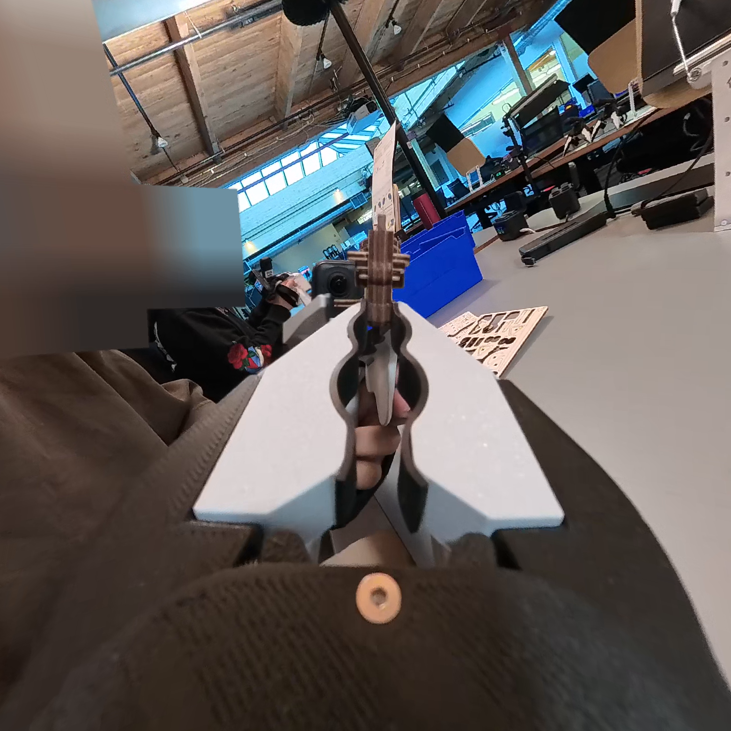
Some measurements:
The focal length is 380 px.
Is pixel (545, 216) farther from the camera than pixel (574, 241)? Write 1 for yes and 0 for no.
1

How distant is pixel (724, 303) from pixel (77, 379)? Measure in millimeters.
Looks like 503 mm.

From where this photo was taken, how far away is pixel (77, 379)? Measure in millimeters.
Close to 318 mm.

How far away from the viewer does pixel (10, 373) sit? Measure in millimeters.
About 277 mm from the camera.

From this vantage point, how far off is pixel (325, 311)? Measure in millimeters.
Depth: 173 mm.

